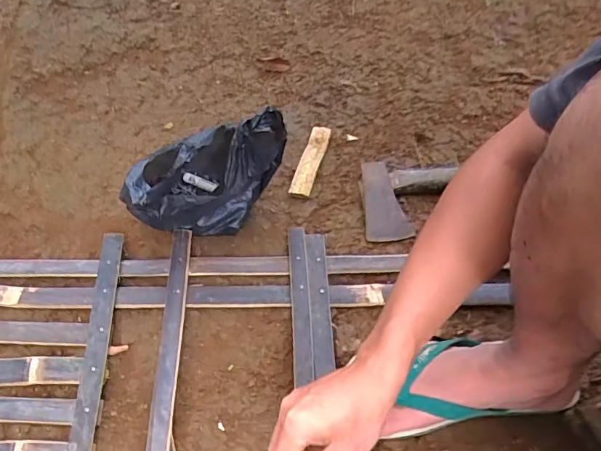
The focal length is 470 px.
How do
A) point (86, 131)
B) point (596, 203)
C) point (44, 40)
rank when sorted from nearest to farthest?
point (596, 203) → point (86, 131) → point (44, 40)

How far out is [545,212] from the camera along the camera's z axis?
0.890ft

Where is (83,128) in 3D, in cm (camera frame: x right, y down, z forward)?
(-37.7, -17.0, 77.5)

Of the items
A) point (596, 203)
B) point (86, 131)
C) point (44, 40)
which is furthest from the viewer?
point (44, 40)

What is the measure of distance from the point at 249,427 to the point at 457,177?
35.7 centimetres

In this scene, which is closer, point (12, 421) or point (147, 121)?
point (12, 421)

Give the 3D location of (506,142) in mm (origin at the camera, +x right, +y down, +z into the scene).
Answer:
(173, -72, 447)

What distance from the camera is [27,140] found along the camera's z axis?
29.12 inches

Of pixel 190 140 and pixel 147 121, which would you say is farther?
pixel 147 121

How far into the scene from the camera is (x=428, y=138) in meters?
0.813

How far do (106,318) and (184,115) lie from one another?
1.284 feet

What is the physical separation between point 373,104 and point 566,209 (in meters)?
0.620

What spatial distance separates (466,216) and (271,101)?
1.607ft

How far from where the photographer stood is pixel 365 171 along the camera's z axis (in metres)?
0.721

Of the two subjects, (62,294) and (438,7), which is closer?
(62,294)

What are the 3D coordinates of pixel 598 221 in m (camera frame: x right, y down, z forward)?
(0.134, -0.002, 0.245)

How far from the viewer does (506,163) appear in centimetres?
44.1

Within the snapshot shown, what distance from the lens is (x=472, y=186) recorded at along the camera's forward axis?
0.447 metres

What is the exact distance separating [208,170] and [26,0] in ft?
2.111

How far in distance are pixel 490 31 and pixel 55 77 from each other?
2.674 feet

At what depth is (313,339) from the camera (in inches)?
22.96

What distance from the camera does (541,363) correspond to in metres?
0.480

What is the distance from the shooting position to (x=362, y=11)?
3.163ft
